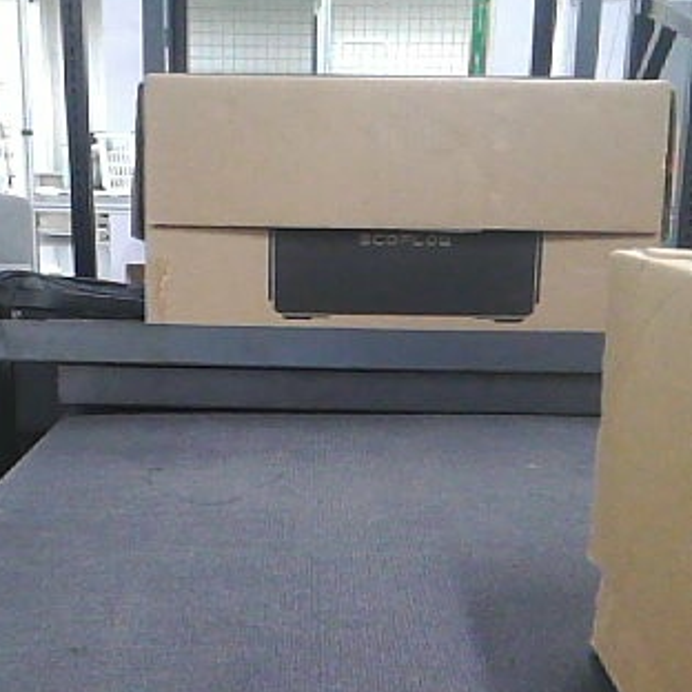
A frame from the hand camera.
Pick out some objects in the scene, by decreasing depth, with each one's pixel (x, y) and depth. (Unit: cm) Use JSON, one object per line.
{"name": "closed brown cardboard box", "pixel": [194, 276], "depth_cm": 99.3}
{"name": "open brown cardboard box", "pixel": [231, 163], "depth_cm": 96.8}

